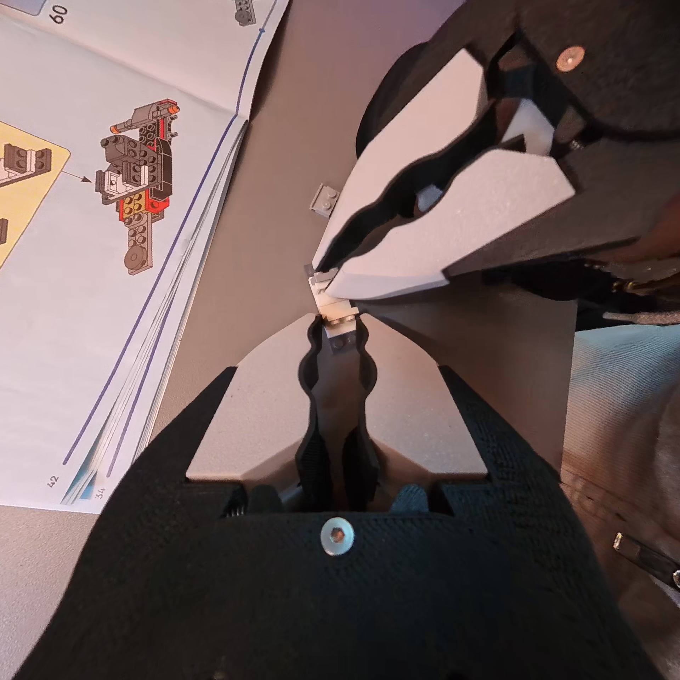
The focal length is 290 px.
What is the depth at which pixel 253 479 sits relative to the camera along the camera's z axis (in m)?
0.06

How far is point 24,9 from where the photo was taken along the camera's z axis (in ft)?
0.45

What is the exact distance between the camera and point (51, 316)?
0.12 m

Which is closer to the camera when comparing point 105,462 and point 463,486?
point 463,486

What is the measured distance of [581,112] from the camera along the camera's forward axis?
0.255ft

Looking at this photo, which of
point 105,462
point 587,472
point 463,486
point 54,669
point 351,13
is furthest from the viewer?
point 351,13

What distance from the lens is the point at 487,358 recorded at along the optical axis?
0.540 feet

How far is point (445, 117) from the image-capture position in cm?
9.8

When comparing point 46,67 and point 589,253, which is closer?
point 589,253

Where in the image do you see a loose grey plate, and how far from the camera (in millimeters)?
(326, 200), 157 millimeters

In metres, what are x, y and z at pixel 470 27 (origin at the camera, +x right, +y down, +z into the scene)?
(0.043, -0.103, 0.094)

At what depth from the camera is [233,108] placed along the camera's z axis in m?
0.15

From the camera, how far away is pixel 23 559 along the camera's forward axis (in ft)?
0.34

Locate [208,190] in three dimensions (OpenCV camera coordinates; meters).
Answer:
(-0.066, -0.075, 0.143)

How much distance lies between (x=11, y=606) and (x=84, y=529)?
0.097 feet

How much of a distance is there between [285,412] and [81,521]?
0.10 metres

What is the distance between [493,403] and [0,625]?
222 millimetres

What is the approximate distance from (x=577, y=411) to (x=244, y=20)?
301 mm

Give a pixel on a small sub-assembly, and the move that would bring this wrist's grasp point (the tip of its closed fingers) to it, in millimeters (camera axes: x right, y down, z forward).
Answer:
(341,336), offset (2, 8, 2)

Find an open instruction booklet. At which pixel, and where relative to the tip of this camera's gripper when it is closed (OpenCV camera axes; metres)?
[110, 257], offset (-0.102, -0.027, -0.016)
